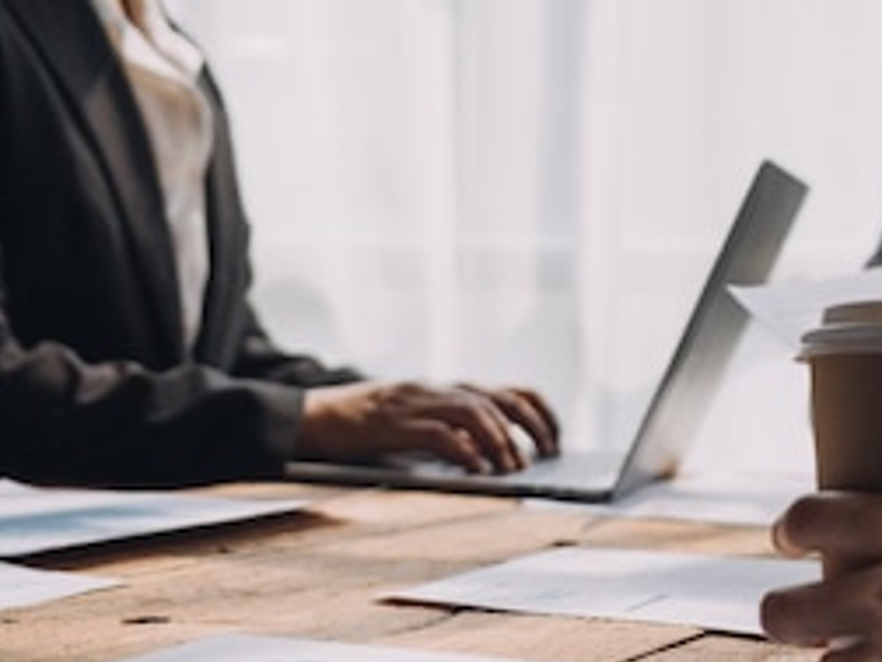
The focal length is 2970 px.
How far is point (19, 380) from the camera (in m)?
1.70
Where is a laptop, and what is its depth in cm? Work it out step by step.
Location: (666, 397)
Endpoints: (313, 481), (806, 190)
Size in the image = √((806 − 313)² + (481 − 190)²) = 572 px
True size ≈ 29.9 cm
Depth = focal length × true size ÷ size in the image = 2970 × 29.9 ÷ 572 = 155.2 cm
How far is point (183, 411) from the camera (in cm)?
159.8
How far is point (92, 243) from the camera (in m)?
1.88
